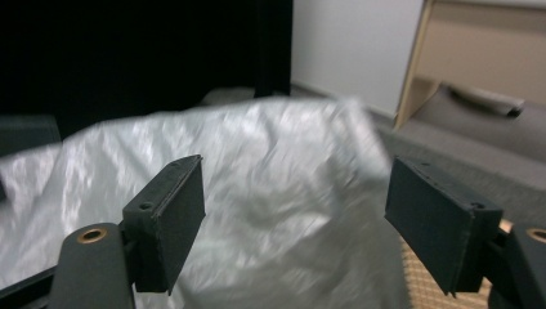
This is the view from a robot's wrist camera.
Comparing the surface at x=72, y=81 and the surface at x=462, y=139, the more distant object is the surface at x=462, y=139.
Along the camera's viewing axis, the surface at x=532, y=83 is 1.09 m out.
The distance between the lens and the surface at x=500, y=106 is 1.61 m.
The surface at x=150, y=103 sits 1.42 m from the camera.
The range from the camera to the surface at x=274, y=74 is 1.67 m.
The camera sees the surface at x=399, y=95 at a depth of 1.50 m.
